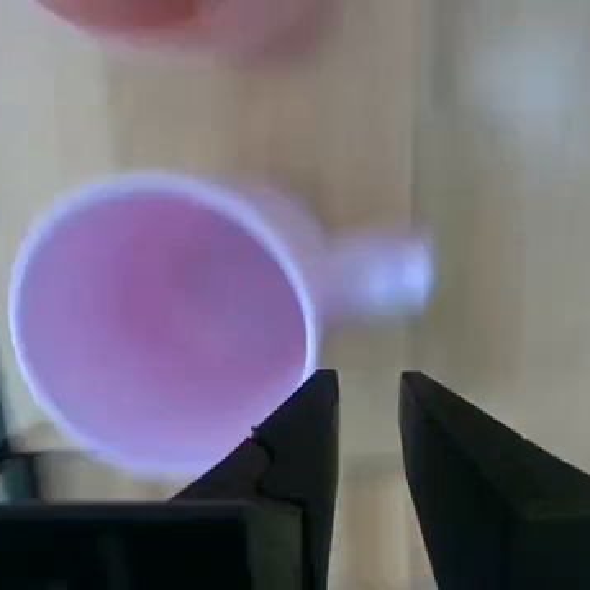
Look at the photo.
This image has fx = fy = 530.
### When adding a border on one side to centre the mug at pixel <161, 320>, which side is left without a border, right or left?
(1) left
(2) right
2

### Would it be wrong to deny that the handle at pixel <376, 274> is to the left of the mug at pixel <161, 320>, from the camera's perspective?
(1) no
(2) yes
1

